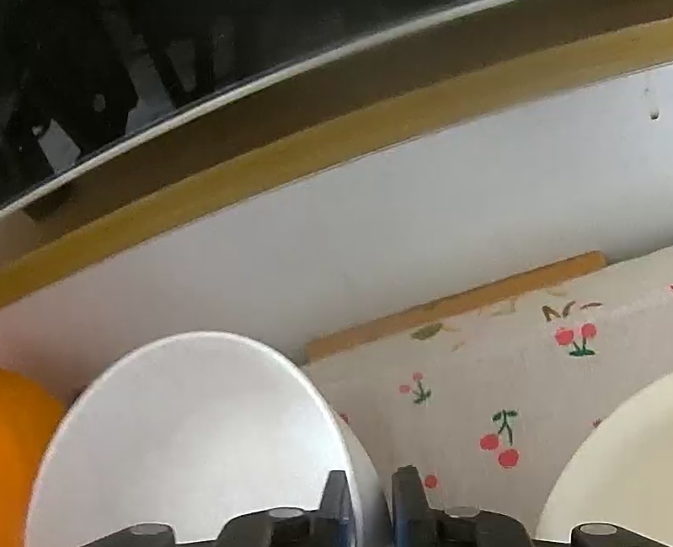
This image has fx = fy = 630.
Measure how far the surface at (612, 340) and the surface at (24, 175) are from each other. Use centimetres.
about 16.9 centimetres

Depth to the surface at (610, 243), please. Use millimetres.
about 201 millimetres

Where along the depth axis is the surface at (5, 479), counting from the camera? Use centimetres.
about 16.5 centimetres

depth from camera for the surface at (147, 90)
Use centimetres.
about 11.4 centimetres

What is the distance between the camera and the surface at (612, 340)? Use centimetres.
about 18.1 centimetres

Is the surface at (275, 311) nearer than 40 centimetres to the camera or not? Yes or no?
yes

